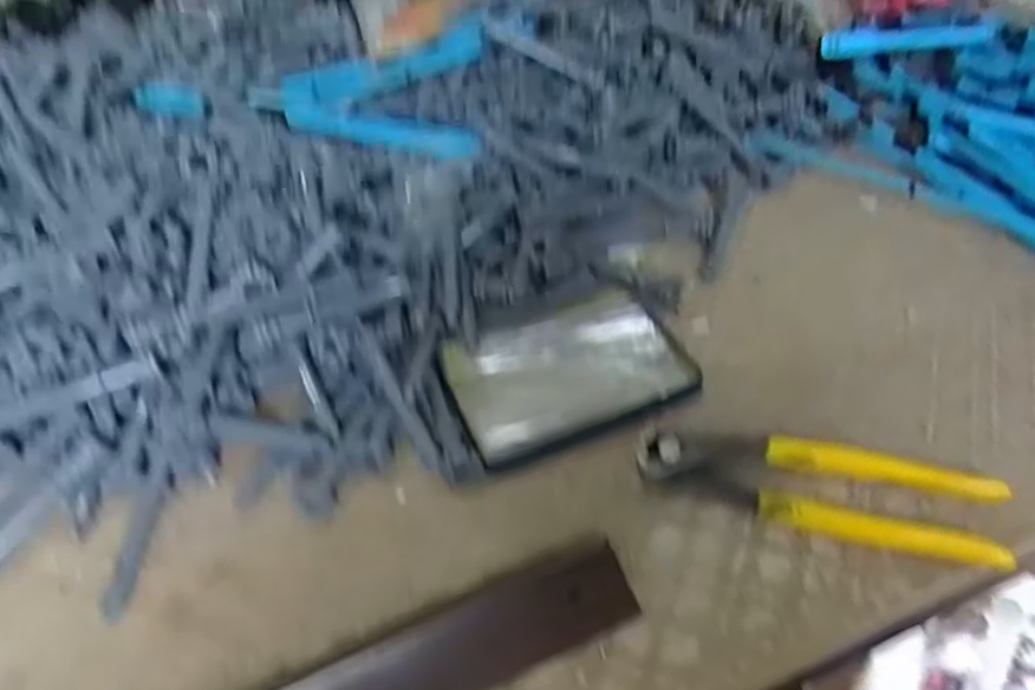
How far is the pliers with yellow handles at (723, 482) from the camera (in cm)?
36.7
